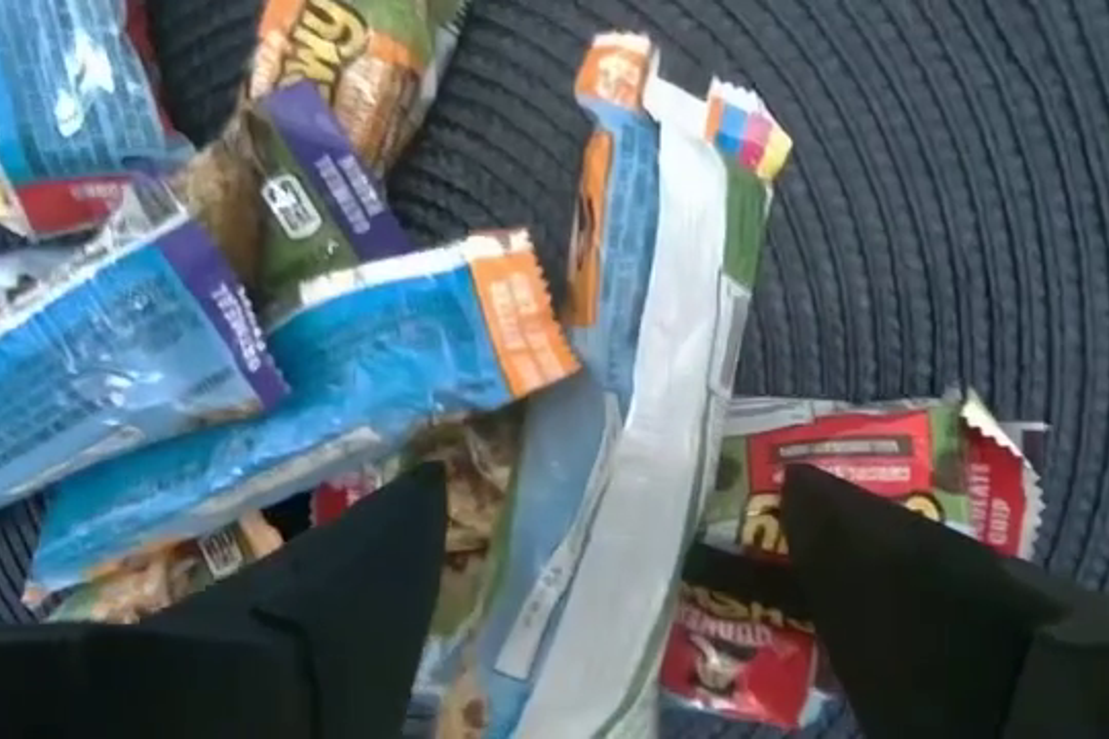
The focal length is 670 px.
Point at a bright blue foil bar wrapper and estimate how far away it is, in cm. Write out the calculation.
Position in the image: (124, 360)
Opposite edges: (31, 294), (100, 461)
Size in the image = √((100 - 31)² + (461 - 294)²) = 181 px
Actual size ≈ 3.1 cm
Distance from the camera = focal length · actual size / size in the image = 670 · 3.1 / 181 = 11.5 cm
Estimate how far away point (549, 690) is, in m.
0.093
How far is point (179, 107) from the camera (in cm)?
14.8
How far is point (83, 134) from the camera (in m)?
0.125
